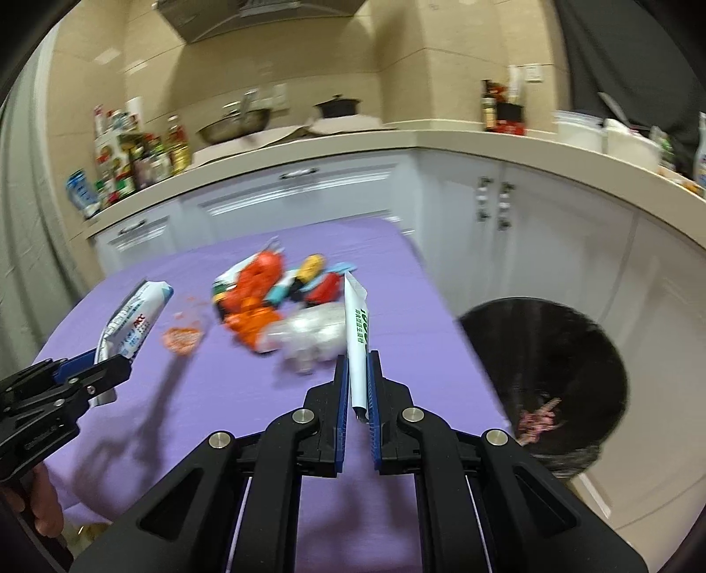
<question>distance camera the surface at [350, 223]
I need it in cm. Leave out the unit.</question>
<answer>49.7</answer>
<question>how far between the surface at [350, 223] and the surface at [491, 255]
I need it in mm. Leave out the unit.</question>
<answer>398</answer>
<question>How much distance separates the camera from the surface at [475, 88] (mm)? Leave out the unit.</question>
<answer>782</answer>
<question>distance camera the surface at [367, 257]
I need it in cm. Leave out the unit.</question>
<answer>37.2</answer>
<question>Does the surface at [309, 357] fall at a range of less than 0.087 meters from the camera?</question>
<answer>no</answer>
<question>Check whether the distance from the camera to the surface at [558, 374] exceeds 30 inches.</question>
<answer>no</answer>
